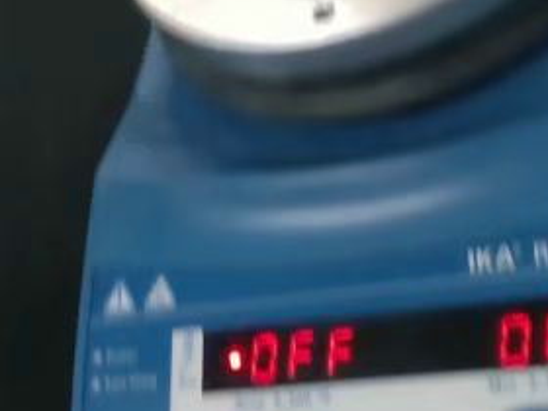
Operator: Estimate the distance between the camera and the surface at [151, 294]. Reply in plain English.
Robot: The camera is 0.314 meters from the surface at [151, 294].
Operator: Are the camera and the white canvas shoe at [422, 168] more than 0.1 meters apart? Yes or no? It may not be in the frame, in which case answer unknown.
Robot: unknown
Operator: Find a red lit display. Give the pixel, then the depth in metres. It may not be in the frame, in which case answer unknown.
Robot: [419, 349], 0.277 meters
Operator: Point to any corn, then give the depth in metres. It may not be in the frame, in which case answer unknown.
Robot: unknown
